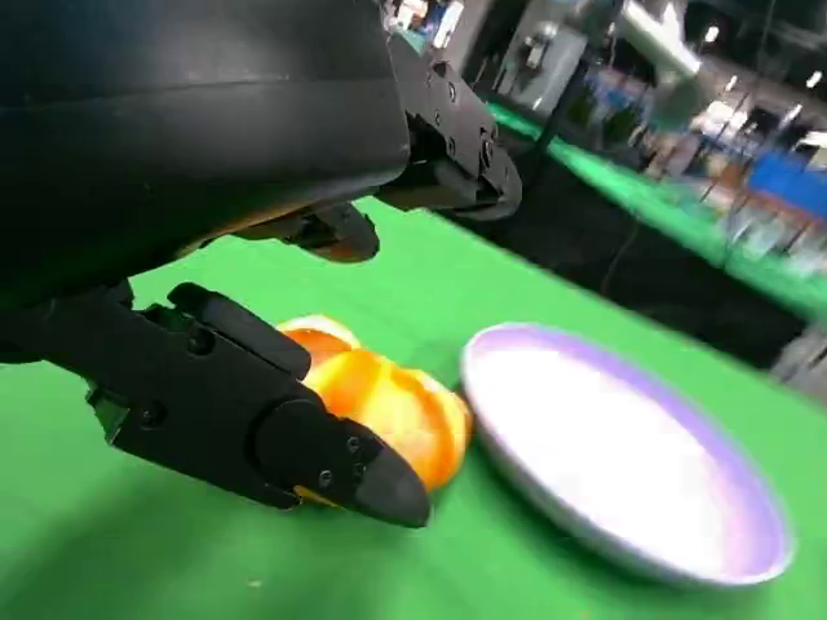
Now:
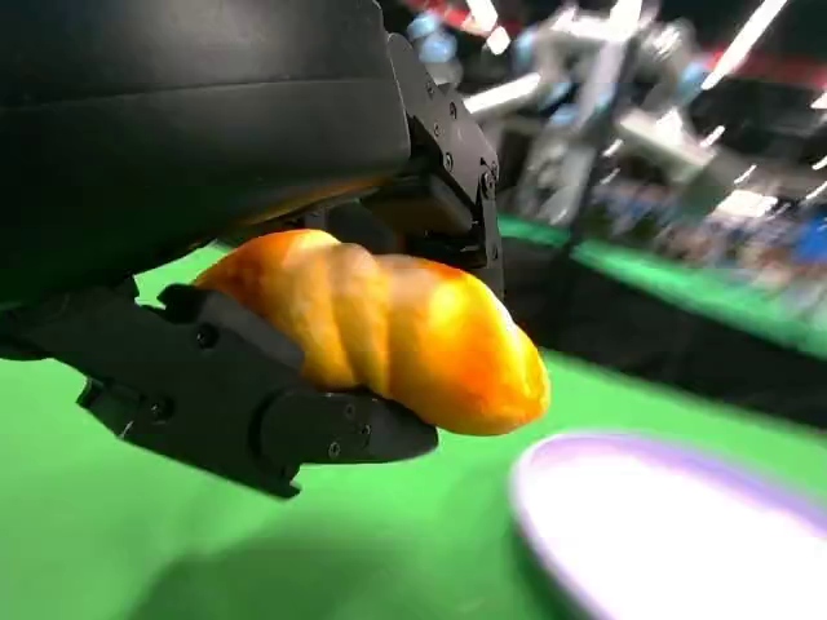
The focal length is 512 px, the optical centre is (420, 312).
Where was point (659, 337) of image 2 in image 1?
[606, 240]
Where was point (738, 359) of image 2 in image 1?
[669, 271]
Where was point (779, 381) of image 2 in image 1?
[698, 295]
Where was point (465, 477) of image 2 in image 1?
[423, 349]
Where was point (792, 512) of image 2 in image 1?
[665, 403]
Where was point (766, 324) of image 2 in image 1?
[702, 243]
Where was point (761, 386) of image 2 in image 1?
[682, 297]
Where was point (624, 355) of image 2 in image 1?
[572, 252]
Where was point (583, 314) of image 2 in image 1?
[542, 208]
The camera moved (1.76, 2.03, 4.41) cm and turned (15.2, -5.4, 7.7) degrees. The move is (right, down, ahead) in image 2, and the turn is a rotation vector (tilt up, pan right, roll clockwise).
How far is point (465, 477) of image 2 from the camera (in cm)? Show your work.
Same point in image 1: (423, 349)
Lens distortion: small
Without the rotation = (423, 349) rotated by (-15.2, 5.4, -7.7) degrees = (488, 488)
Shift in x = 488 − 465 = 23 px
Pixels from centre = 488 − 420 = 68 px
Depth = (focal length × move right − pixels from centre × move ahead) / shift = (512 × 1.76 − 68 × 4.41) / 23 = (901.12 − 299.88) / 23 = 601.24 / 23 = 26.1 cm
